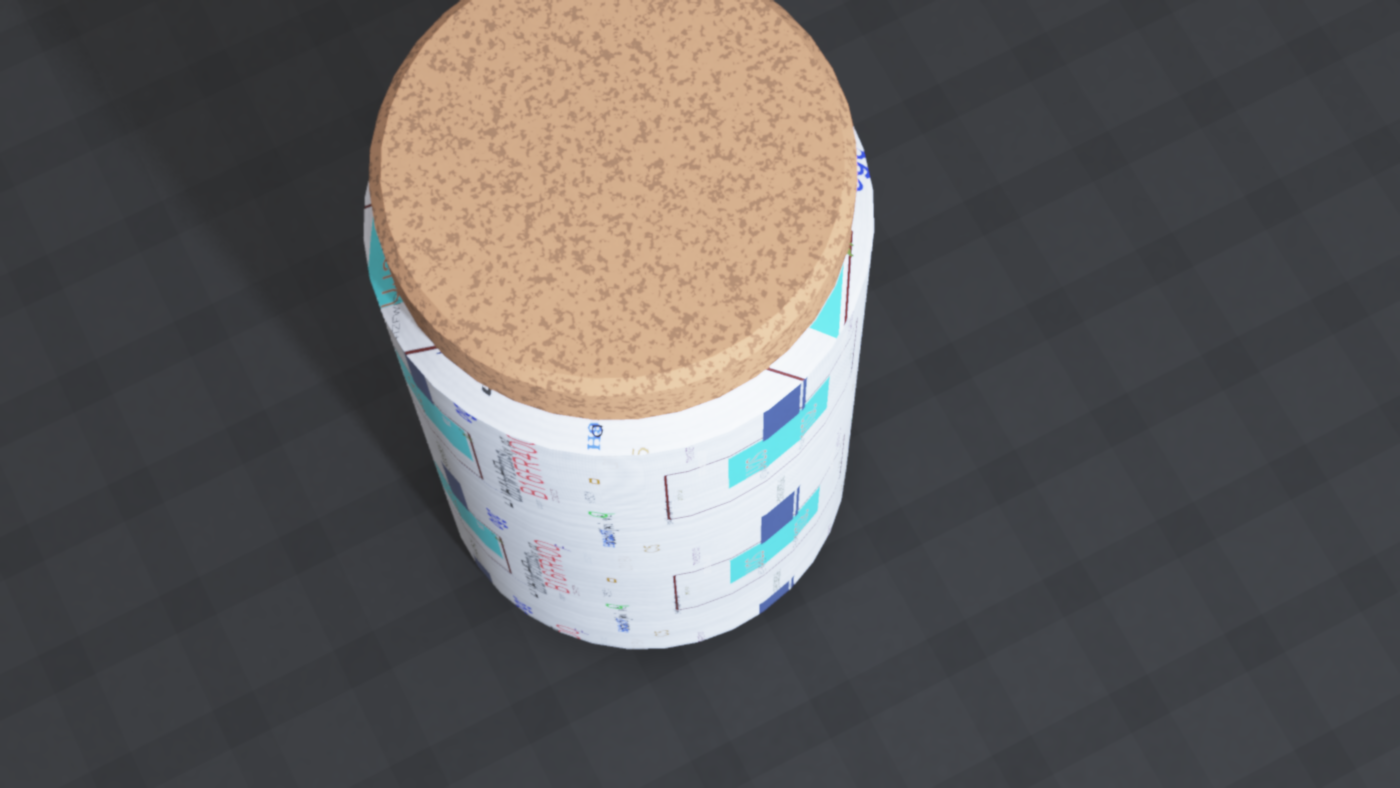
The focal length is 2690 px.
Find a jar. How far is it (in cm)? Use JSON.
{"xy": [626, 300], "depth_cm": 39.2}
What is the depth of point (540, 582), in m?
0.49
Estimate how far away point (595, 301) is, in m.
0.39
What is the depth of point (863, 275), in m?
0.41
